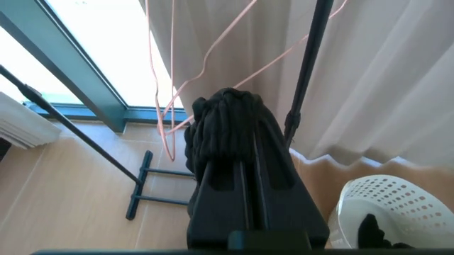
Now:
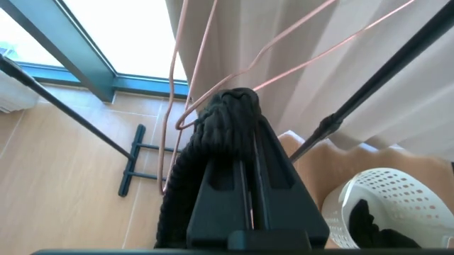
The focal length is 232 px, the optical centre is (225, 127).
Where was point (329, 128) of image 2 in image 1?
[293, 124]
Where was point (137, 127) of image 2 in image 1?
[144, 154]
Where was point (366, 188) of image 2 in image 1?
[371, 201]
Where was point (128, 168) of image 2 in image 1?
[135, 192]
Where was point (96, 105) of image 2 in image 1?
[110, 136]
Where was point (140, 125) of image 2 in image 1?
[147, 152]
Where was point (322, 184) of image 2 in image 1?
[327, 201]
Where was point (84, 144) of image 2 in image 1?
[97, 172]
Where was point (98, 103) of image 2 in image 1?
[111, 134]
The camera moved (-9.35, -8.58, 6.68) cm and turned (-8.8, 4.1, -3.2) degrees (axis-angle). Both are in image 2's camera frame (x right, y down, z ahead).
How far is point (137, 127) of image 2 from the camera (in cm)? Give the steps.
Same point in image 1: (144, 154)
Lens distortion: small
With the camera's turn undone = (144, 154) rotated by (8.8, -4.1, 3.2) degrees = (125, 113)
Shift in y = 113 - 127 = -14 px
Pixels from centre = 113 - 127 = -14 px
Depth = (focal length · move down - pixels from centre · move ahead) / shift = (232 · (-8.58) - (-14) · 6.68) / (-14) = (-1990.56 - (-93.52)) / (-14) = -1897.04 / (-14) = 135.5 cm
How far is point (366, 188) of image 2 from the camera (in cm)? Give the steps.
Same point in image 1: (371, 201)
Lens distortion: small
With the camera's turn undone = (371, 201) rotated by (8.8, -4.1, 3.2) degrees = (341, 168)
Shift in x = 341 - 366 = -25 px
Pixels from centre = 341 - 225 = 116 px
Depth = (focal length · move right - pixels from centre · move ahead) / shift = (232 · (-9.35) - 116 · 6.68) / (-25) = (-2169.2 - 774.88) / (-25) = -2944.08 / (-25) = 117.8 cm
